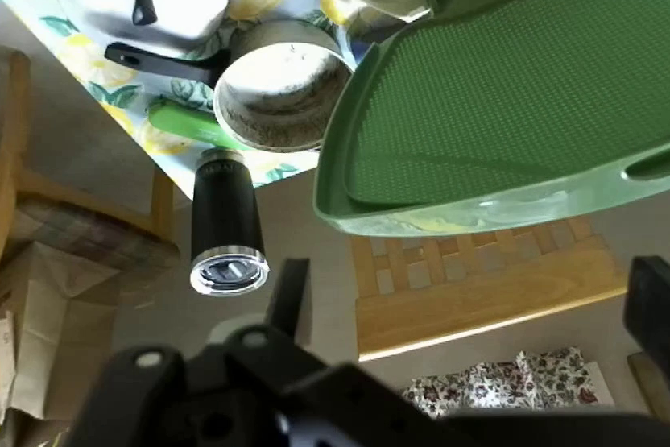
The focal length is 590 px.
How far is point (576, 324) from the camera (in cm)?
143.6
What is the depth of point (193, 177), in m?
0.822
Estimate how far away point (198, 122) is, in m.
0.711
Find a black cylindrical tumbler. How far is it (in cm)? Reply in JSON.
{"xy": [225, 209], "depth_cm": 72.2}
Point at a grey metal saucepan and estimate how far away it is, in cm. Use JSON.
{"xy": [283, 101], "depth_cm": 73.1}
